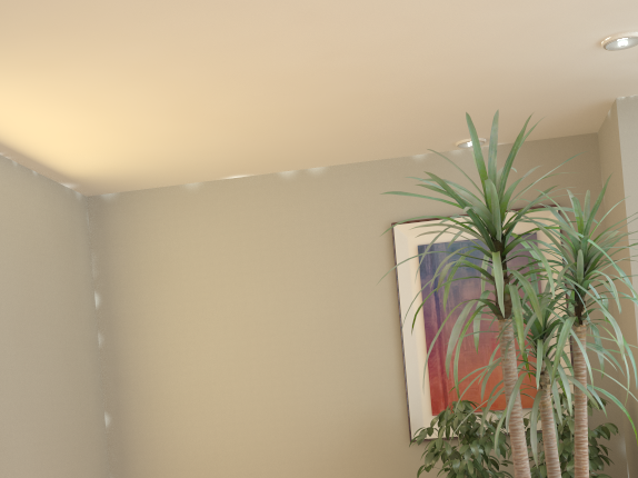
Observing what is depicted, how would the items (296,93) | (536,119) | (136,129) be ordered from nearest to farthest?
1. (296,93)
2. (136,129)
3. (536,119)

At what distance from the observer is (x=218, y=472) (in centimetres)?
785

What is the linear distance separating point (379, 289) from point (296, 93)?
88.6 inches

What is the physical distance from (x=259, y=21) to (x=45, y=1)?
3.37 feet

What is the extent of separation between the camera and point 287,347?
7.91 meters

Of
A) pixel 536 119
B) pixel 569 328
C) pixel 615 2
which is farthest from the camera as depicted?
pixel 536 119

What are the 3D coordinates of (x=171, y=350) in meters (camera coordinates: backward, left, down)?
(-8.05, 1.22, 0.92)

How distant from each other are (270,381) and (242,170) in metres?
1.70

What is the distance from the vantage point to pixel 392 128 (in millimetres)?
7112

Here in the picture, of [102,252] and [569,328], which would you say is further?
[102,252]

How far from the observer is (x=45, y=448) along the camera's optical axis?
683 centimetres

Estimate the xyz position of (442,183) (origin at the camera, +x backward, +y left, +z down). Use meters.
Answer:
(-3.00, -0.37, -0.16)

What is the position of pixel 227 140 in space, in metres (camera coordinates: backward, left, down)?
(-7.02, 0.64, -0.68)

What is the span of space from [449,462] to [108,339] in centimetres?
315

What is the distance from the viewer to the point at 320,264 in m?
7.97

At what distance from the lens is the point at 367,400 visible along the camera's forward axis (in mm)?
7755

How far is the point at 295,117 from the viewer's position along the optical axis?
6.61m

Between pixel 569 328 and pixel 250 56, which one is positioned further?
pixel 250 56

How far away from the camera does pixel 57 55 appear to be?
16.8 ft

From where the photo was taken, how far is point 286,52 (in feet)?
17.7

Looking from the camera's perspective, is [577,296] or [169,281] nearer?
[577,296]

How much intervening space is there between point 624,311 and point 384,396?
1.93 m

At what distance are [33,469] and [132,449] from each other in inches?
57.0
